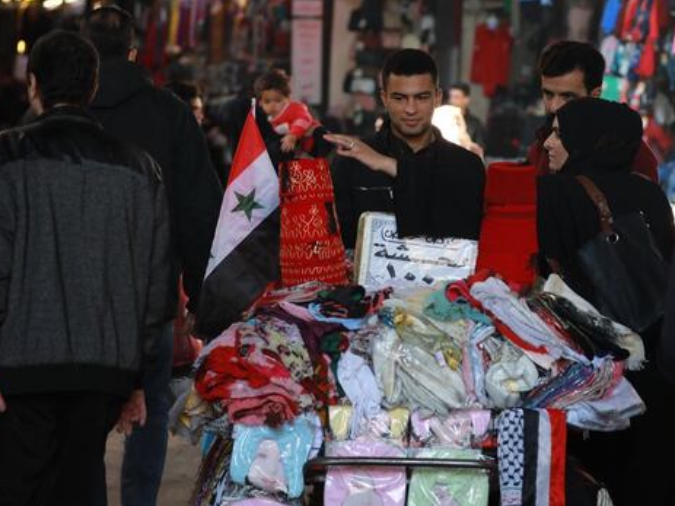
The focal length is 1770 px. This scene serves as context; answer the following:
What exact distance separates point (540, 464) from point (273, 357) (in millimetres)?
789

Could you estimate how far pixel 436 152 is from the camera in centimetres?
543

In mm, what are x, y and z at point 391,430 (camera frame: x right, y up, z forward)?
(148, -487, 4867)

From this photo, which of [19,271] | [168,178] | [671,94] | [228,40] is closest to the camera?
[19,271]

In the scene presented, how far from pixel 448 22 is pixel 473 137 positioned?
173 inches

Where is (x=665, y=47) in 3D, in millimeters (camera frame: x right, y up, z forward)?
(2650, 1661, 14376)

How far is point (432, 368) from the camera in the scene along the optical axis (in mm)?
4837

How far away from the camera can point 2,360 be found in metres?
4.91

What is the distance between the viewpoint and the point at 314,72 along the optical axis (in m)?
21.8

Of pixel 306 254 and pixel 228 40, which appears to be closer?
pixel 306 254

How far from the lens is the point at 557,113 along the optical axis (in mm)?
5641

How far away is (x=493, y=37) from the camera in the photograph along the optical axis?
1861 centimetres

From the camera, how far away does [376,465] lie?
4836mm

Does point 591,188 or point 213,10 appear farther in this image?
point 213,10

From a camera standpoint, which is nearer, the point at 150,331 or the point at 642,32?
the point at 150,331

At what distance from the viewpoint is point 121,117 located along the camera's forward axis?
6204 millimetres

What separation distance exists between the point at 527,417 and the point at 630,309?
633mm

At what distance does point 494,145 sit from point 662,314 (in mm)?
13252

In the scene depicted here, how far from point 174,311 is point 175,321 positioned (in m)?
0.93

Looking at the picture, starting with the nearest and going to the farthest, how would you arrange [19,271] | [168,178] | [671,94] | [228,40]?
[19,271] < [168,178] < [671,94] < [228,40]

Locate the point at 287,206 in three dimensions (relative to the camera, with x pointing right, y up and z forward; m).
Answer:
(-0.15, 0.14, 5.31)

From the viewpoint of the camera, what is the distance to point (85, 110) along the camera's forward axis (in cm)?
519

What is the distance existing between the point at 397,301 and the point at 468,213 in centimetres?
47
